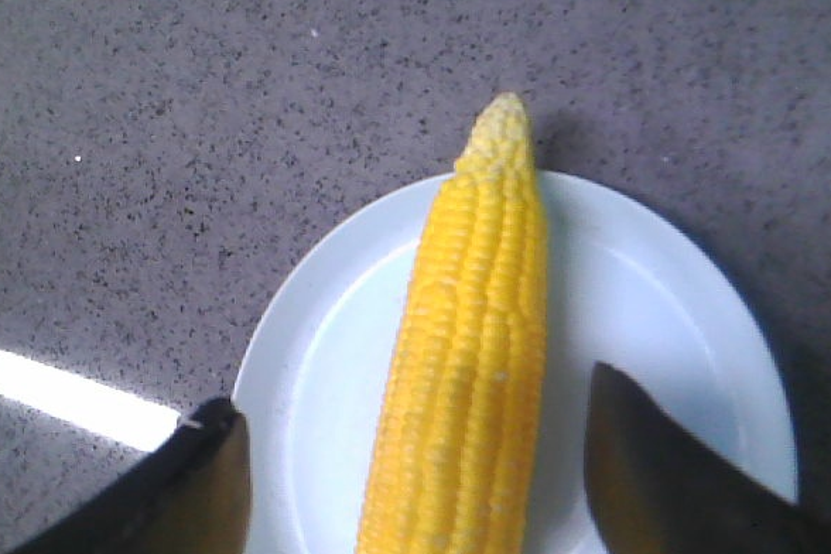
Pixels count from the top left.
Aligning the claw with the corn at pixel (441, 530) in the end effector's frame takes 0.01 metres to the right and 0.06 metres down.
In the left-right direction, the plate at pixel (642, 304) is displaced from the claw by 0.07 metres to the right.
The approach depth from the fingertips to the plate at pixel (642, 304) is about 0.10 metres.
Along where the gripper points, the separation between its tips and the corn at pixel (441, 530) is 0.05 metres.
